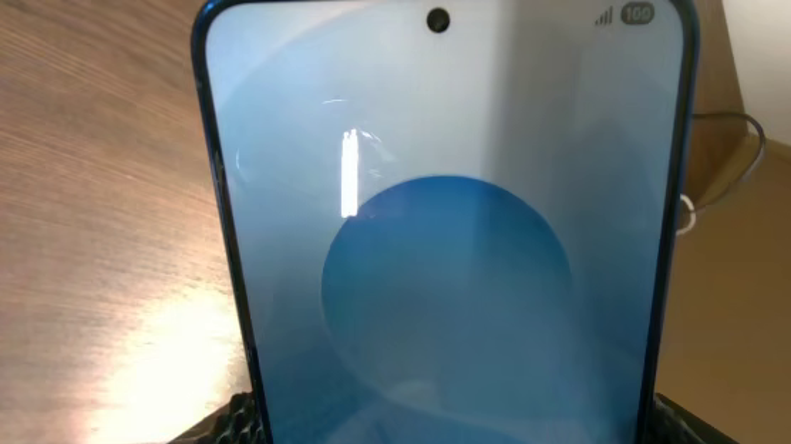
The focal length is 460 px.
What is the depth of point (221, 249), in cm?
35.2
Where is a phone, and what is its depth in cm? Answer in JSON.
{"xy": [447, 134], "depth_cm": 7.2}
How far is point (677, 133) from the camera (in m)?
0.072
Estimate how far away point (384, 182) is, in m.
0.075
